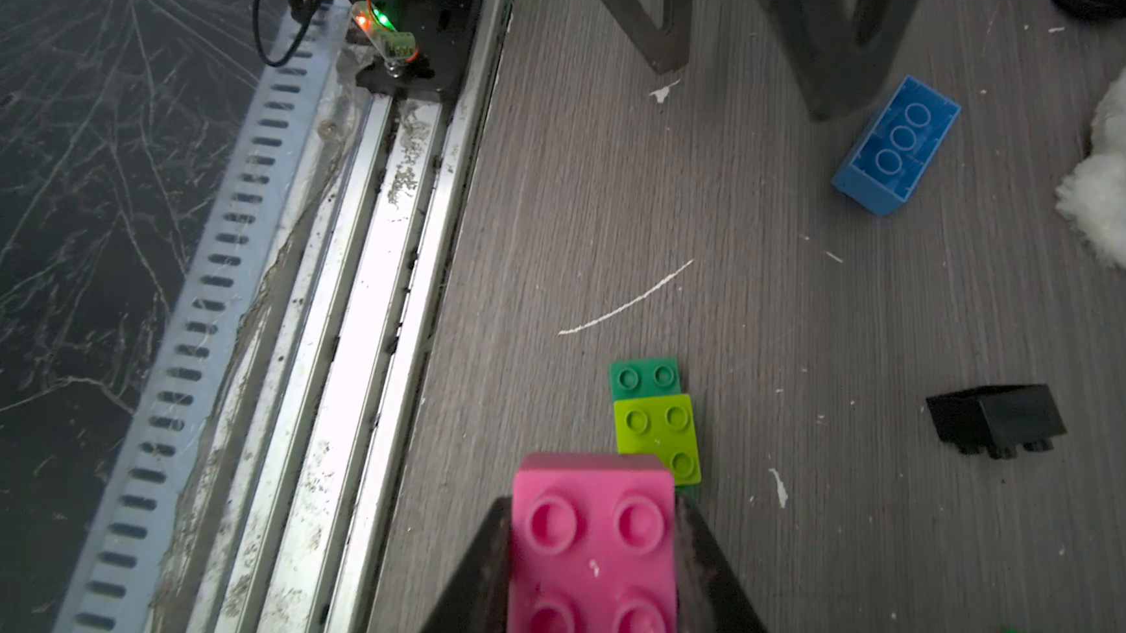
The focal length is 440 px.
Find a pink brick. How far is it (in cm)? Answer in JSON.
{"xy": [594, 504], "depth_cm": 8.5}
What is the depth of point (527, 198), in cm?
24.5
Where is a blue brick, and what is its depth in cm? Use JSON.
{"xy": [884, 166], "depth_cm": 22.8}
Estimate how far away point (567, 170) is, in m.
0.25
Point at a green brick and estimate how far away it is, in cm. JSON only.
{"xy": [654, 425], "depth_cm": 17.6}
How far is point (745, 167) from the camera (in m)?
0.25
